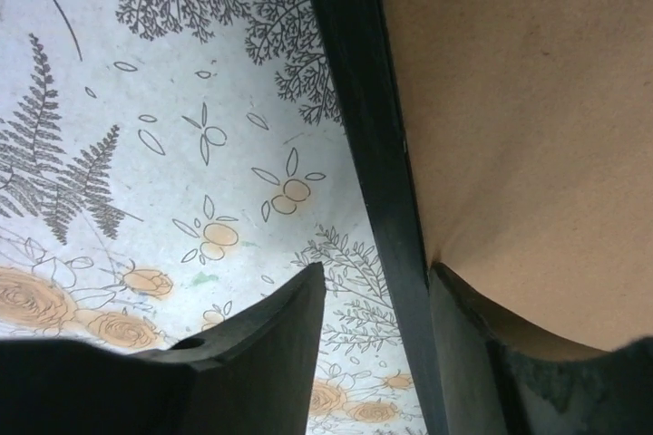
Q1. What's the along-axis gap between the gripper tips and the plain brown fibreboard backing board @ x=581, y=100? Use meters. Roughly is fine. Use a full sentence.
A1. The fingertips would come level with the plain brown fibreboard backing board @ x=581, y=100 after a forward move of 0.02 m.

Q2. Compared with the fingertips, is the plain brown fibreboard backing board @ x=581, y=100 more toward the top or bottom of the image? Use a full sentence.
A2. The plain brown fibreboard backing board @ x=581, y=100 is closer to the top edge than the fingertips.

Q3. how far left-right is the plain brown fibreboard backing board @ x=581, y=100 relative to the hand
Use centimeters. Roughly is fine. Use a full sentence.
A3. To line the gripper up with the plain brown fibreboard backing board @ x=581, y=100, it needs to move 6 cm to the right.

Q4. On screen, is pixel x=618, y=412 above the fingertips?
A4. No.

